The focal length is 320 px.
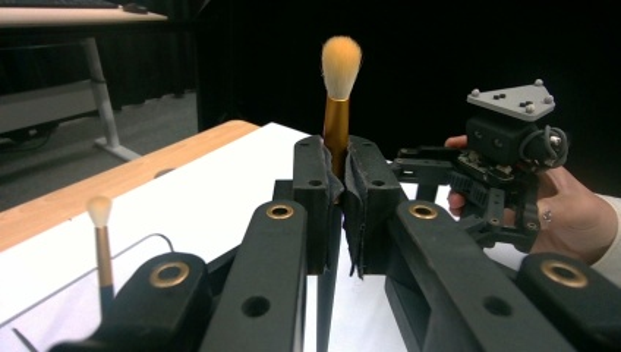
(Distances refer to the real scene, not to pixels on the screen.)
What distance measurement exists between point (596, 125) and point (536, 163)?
669mm

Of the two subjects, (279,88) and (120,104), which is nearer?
(279,88)

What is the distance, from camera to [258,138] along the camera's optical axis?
23.55 inches

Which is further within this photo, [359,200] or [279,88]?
[279,88]

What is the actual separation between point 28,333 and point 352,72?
32.4 centimetres

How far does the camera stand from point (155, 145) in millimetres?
1823

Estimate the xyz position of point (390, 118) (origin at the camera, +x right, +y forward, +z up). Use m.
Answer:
(0.245, 0.976, 0.179)

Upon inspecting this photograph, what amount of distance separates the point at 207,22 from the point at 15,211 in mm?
1113

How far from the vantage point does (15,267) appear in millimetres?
303

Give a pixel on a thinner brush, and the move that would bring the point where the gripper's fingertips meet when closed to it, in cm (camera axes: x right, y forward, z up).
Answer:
(101, 235), offset (-12.8, 7.9, -4.0)

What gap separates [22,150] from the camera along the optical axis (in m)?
1.660

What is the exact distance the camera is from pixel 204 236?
36.6 centimetres

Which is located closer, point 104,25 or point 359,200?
point 359,200

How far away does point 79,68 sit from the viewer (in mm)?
1778

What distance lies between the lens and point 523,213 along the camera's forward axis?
22.6 centimetres

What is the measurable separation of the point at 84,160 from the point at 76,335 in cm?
171.5

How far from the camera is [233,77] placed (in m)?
1.364

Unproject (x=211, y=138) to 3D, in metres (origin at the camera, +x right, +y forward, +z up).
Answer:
(-0.191, 0.616, 0.073)

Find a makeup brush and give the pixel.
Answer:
(337, 110)
